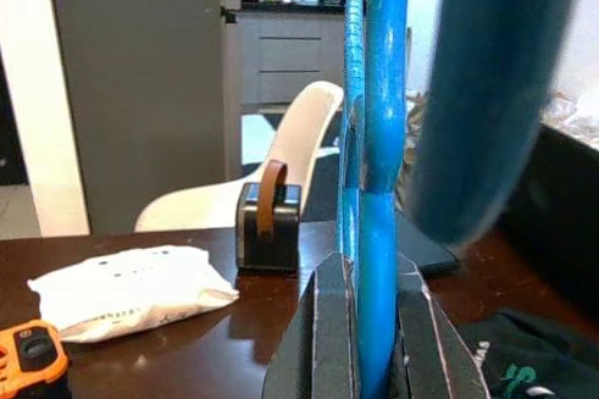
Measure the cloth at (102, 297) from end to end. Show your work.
Real size ≈ 15.6 cm
Edge pixels: (40, 312), (215, 270)
Size in pixels = √((215 − 40)² + (312 − 270)²) = 180 px
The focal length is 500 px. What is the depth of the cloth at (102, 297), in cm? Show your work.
Depth = focal length × real size ÷ size in pixels = 500 × 15.6 ÷ 180 = 43.3 cm
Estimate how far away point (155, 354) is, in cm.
41.0
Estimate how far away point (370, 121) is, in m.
0.07
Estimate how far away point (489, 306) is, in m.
0.52
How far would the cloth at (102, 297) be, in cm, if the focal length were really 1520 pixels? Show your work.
Depth = focal length × real size ÷ size in pixels = 1520 × 15.6 ÷ 180 = 131.7 cm
